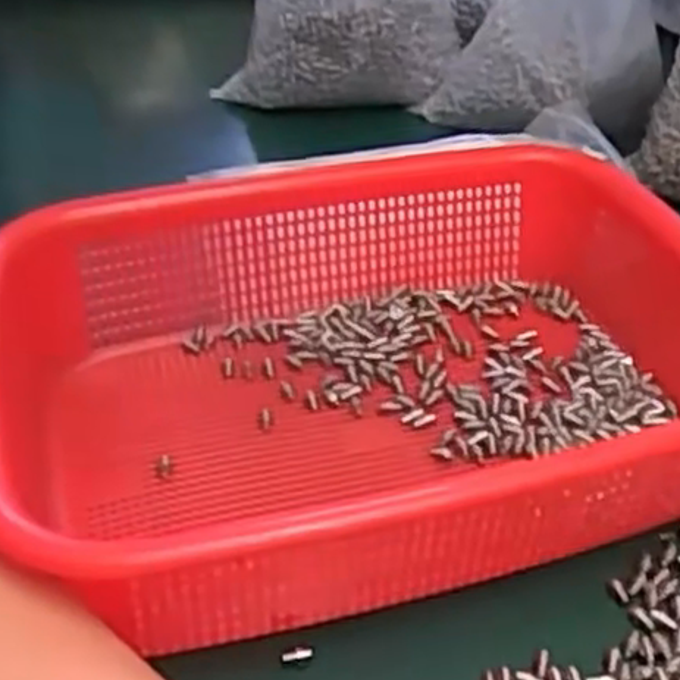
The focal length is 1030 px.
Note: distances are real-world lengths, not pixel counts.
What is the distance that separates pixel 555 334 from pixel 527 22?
0.243 meters

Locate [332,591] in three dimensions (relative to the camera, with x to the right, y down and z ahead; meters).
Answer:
(-0.002, 0.085, 0.357)

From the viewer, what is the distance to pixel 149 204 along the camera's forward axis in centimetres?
45.9

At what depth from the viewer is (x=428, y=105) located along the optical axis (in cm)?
70.0

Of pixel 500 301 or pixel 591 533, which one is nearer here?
pixel 591 533

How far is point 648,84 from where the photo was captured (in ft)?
2.025

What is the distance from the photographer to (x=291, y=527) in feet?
0.999

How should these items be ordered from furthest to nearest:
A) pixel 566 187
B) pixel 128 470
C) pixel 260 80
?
pixel 260 80 → pixel 566 187 → pixel 128 470

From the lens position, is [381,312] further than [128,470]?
Yes

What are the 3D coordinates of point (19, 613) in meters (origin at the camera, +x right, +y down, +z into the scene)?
(-0.091, 0.078, 0.310)

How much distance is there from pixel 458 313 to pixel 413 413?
7.6cm

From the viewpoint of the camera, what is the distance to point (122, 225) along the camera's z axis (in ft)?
1.501

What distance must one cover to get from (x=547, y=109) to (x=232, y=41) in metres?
0.413

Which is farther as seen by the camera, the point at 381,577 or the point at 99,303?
the point at 99,303

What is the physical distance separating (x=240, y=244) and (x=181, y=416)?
0.085m

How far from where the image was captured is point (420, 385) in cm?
46.1

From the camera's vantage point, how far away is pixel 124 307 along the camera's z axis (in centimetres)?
48.0

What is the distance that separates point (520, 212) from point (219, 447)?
0.618 ft

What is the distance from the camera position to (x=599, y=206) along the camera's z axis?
46.9 centimetres

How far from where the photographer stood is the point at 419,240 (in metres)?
0.506

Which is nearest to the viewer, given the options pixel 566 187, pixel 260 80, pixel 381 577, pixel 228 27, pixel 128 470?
pixel 381 577

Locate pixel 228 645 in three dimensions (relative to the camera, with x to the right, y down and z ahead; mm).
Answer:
(-37, 101, 356)

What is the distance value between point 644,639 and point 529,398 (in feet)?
0.410
